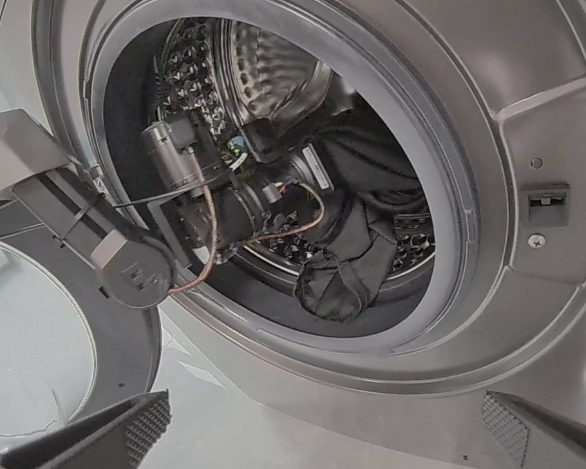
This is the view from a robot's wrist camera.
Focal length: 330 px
**What distance separates the spot at pixel 468,272 from the camera?
A) 354 millimetres B) 740 millimetres C) 169 millimetres**
C) 169 millimetres

**Is it the case that the spot at pixel 568,393 lies farther from the camera than the spot at pixel 494,212?
A) No B) Yes**
B) Yes

**For my depth test, please say which of the spot at pixel 442,82 and the spot at pixel 277,430 is the farther object.
A) the spot at pixel 442,82 B) the spot at pixel 277,430**
B) the spot at pixel 277,430

